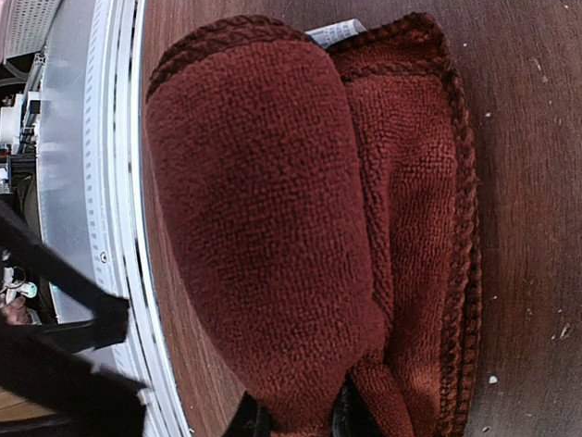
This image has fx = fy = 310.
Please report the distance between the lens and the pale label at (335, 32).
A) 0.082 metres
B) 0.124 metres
A) 0.082 metres
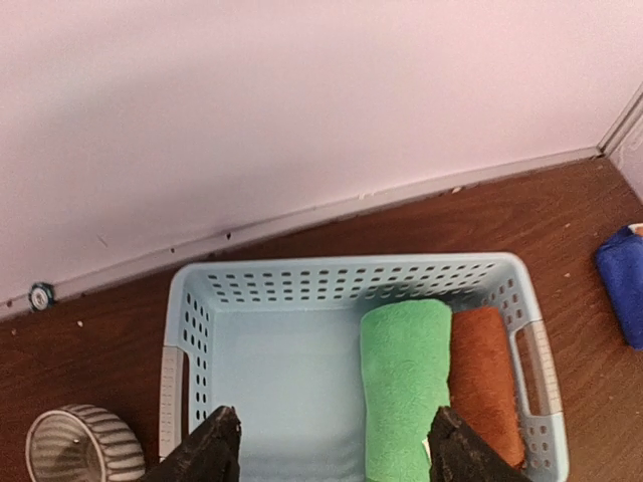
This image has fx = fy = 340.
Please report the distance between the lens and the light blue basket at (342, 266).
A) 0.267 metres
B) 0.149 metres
A) 0.267 metres
